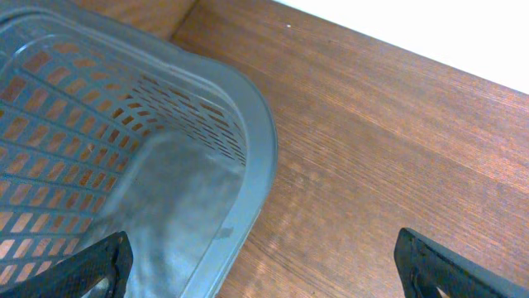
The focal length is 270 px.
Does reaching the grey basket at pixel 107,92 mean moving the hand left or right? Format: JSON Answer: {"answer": "left"}
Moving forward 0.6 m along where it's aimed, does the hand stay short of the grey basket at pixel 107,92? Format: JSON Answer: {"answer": false}
